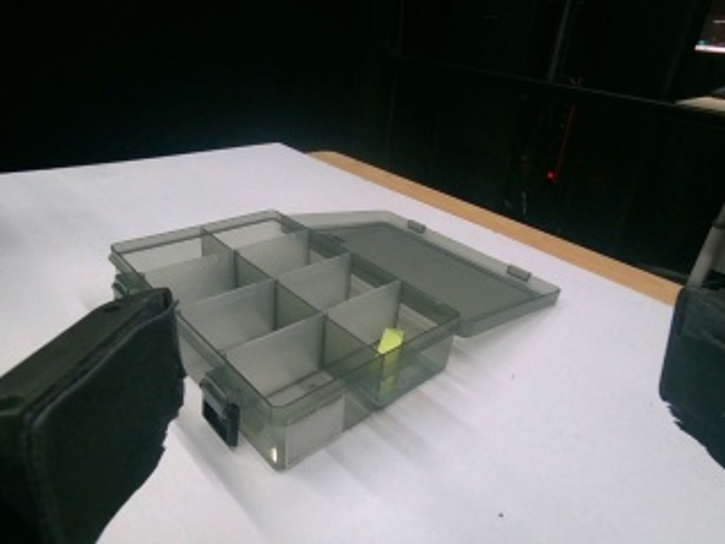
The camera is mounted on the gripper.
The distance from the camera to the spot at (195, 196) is 21.0in.
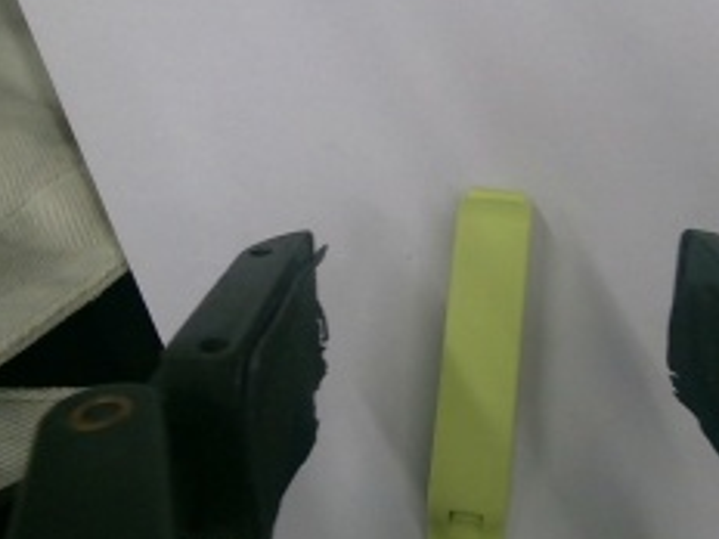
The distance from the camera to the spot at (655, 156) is 4.7in.
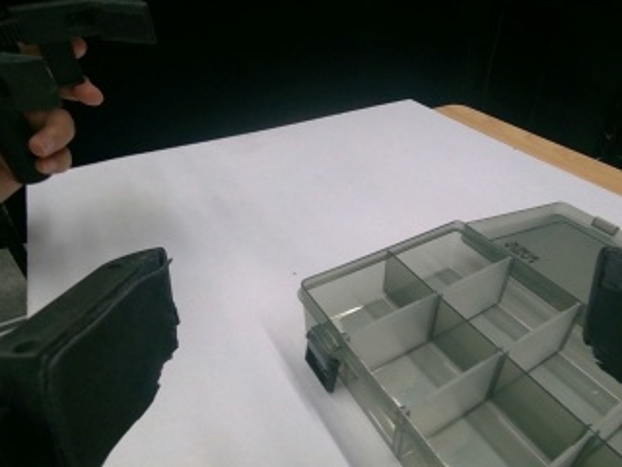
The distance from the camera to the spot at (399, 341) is 9.6in.
